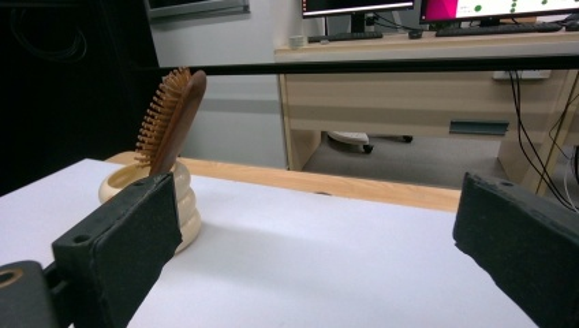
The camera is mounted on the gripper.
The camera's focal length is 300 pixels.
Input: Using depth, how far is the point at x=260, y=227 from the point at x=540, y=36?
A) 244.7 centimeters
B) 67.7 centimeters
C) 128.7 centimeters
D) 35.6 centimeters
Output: C
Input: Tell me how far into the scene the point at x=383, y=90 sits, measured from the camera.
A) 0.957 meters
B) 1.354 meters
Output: B
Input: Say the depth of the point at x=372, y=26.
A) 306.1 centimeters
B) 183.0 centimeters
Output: B
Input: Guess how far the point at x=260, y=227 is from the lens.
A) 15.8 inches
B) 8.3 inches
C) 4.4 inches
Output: A
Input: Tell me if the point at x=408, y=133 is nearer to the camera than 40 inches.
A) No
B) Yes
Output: A
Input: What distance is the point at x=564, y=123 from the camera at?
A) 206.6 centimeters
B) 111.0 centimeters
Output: B
